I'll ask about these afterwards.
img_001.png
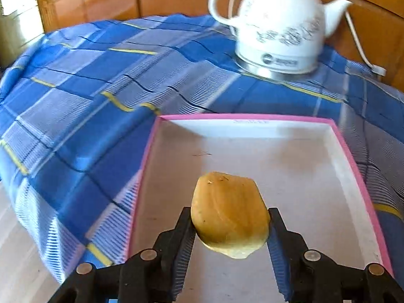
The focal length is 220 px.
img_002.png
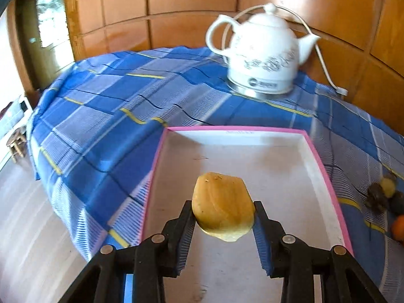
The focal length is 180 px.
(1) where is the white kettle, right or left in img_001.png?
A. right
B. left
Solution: A
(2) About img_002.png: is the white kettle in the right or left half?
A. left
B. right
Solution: B
